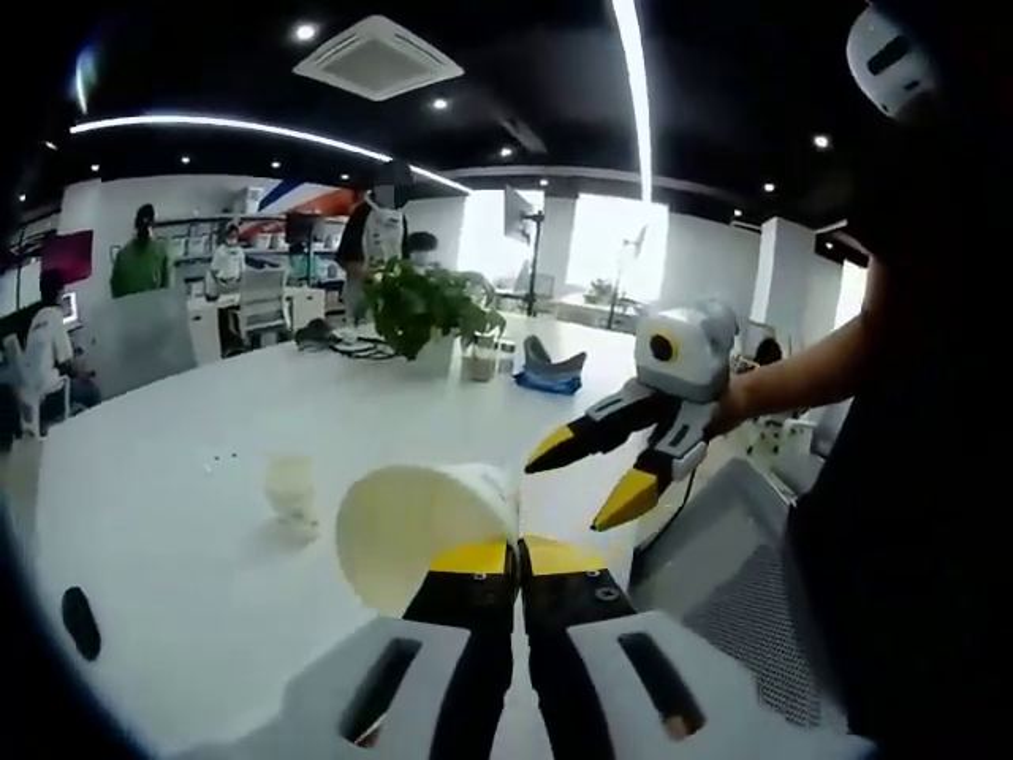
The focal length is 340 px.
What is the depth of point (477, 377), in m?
0.88
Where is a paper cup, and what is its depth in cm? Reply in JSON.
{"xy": [402, 515], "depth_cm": 10.5}
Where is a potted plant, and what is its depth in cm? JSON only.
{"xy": [420, 307], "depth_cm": 74.6}
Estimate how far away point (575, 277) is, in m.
5.45
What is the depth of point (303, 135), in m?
2.55
